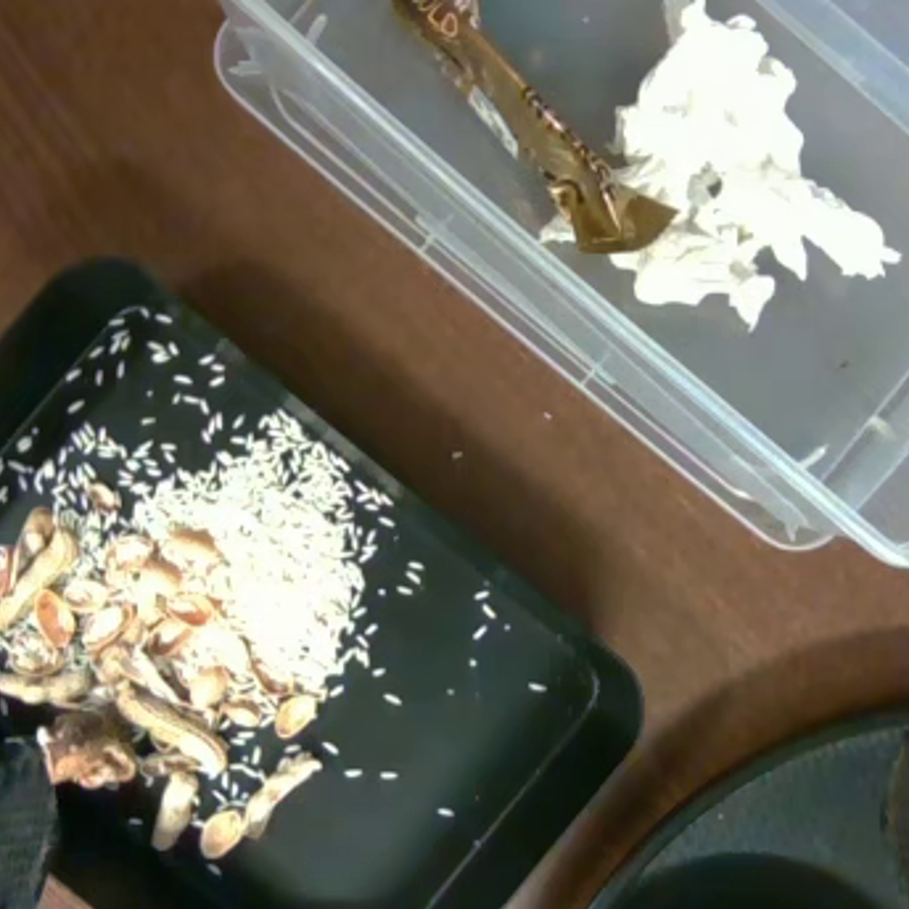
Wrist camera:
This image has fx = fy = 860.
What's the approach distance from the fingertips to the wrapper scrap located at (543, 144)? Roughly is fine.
The wrapper scrap located at (543, 144) is 272mm ahead.

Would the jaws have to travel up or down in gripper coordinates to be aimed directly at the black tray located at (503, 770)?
It's down.

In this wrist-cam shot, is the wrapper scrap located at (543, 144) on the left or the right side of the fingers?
From what I can see, right.

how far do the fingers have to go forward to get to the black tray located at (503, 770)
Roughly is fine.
190mm along the approach axis.

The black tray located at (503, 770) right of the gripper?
Yes

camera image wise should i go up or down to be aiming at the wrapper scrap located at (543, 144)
Go up.

